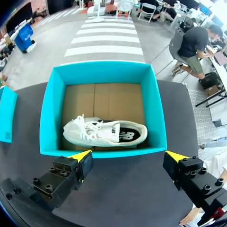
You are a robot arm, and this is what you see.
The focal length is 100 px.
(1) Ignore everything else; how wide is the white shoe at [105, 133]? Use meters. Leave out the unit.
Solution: 0.072
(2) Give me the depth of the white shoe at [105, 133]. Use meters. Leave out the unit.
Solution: 0.277
